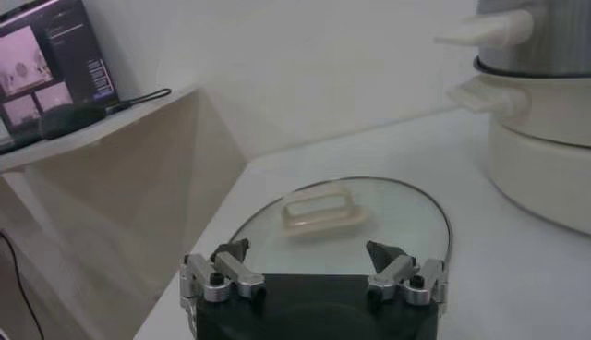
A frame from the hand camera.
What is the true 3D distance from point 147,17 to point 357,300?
71.8 centimetres.
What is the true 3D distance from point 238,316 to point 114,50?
75.1 centimetres.
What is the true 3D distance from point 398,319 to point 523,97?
23.2 centimetres.
